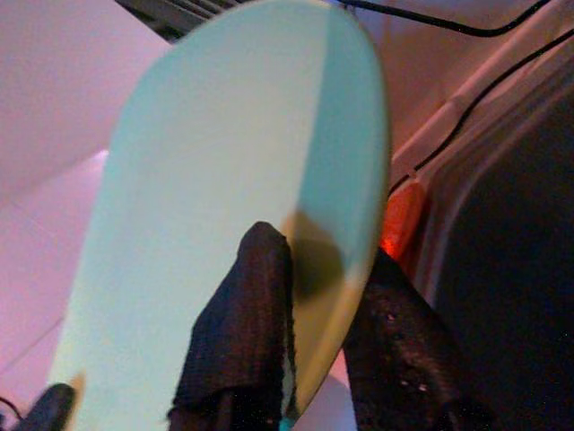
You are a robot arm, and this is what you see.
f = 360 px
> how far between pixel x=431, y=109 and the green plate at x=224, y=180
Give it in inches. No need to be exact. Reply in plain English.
The green plate at x=224, y=180 lies at a distance from pixel x=431, y=109 of about 14 in.
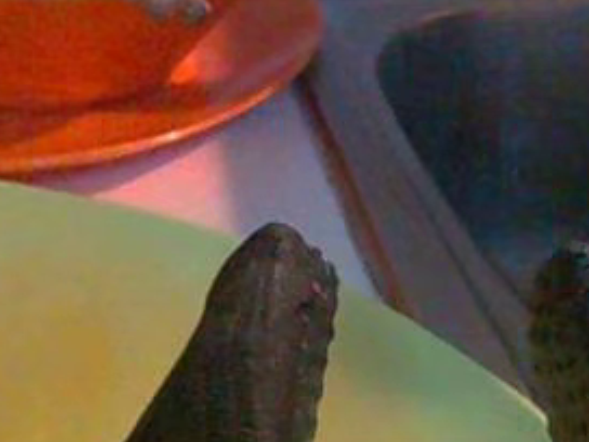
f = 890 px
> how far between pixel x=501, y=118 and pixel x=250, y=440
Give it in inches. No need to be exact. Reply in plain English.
Pixel x=250, y=440 lies at a distance from pixel x=501, y=118 of about 16 in.
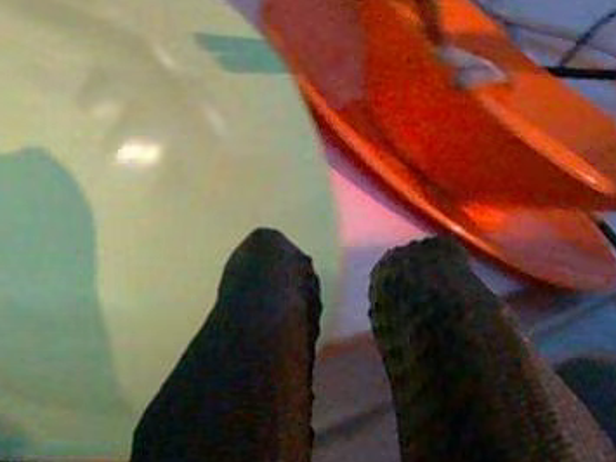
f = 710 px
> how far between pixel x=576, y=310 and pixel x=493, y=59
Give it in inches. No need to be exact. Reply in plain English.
Pixel x=493, y=59 lies at a distance from pixel x=576, y=310 of about 6 in.
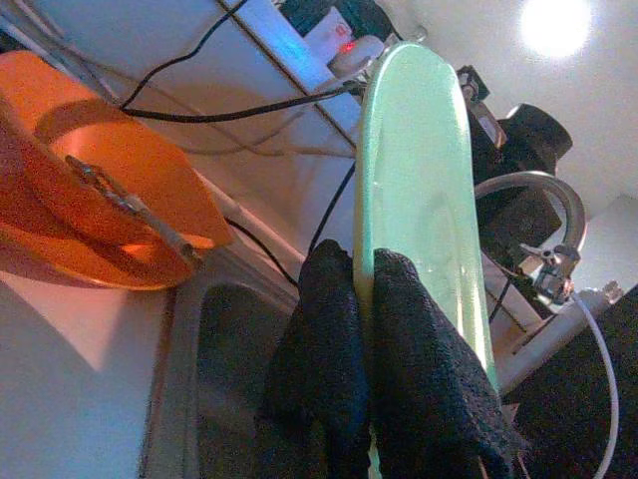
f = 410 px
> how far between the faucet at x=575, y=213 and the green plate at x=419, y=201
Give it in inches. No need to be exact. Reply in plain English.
The green plate at x=419, y=201 lies at a distance from the faucet at x=575, y=213 of about 13 in.
